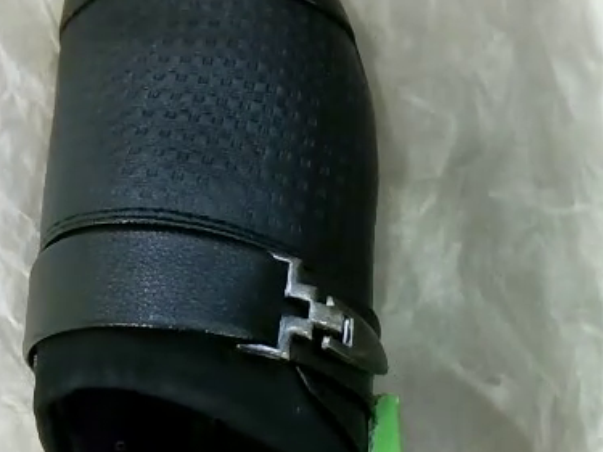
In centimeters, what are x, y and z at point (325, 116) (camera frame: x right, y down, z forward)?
(0.5, -2.5, 13.1)

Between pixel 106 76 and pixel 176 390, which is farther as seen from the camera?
pixel 106 76

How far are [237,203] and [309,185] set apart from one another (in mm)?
19

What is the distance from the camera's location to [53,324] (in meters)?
0.101

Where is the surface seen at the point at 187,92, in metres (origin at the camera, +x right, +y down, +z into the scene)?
(-0.023, -0.027, 0.115)

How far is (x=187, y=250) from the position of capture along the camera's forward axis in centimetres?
10.4

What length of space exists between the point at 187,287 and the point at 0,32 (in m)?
0.129

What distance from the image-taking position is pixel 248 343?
101mm

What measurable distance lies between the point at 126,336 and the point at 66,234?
26mm

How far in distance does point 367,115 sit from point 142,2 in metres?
0.062

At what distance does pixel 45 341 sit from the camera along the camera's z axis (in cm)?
10.1

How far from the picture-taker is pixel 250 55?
121 millimetres

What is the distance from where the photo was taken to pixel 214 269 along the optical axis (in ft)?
0.339

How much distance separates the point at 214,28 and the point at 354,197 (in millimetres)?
50

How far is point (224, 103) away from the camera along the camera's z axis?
116mm

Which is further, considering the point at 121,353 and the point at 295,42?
the point at 295,42

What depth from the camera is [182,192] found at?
0.108m

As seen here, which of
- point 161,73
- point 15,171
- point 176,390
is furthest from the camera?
point 15,171

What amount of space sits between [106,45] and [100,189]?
1.38 inches

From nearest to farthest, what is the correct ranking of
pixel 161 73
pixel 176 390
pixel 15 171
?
pixel 176 390 < pixel 161 73 < pixel 15 171

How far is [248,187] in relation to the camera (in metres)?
0.114

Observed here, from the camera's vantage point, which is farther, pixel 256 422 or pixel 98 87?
pixel 98 87

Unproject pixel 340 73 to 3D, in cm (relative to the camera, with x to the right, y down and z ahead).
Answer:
(0.9, -3.7, 13.9)
